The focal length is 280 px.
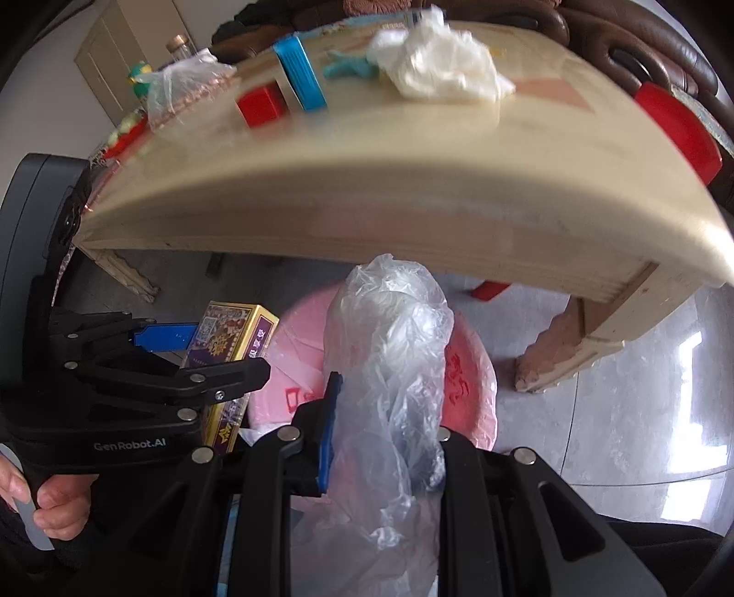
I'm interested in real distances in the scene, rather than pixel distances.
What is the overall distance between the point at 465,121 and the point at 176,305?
0.933 m

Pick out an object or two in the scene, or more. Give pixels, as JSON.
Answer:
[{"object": "crumpled clear plastic bag", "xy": [390, 349]}]

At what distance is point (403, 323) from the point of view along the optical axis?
114 mm

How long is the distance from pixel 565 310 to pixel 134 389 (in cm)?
38.5

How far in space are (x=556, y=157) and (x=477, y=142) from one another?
44 mm

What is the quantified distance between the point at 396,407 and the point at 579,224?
0.410ft

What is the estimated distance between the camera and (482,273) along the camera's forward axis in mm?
194

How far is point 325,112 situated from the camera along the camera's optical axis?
16.7 cm

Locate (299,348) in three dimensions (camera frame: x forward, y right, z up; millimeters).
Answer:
(355, -82, -50)

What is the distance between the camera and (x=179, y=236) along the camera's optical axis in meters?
0.259

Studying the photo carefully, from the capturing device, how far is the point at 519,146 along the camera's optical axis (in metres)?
0.112

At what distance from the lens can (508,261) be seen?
16.4cm

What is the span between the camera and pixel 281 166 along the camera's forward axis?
0.144m

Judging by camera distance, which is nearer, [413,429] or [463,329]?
[413,429]

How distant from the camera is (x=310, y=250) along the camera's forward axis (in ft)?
0.801

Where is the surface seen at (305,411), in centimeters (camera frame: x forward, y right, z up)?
(9.5, -2.1, -3.6)

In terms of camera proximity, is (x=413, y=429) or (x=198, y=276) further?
(x=198, y=276)

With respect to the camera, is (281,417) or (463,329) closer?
(463,329)
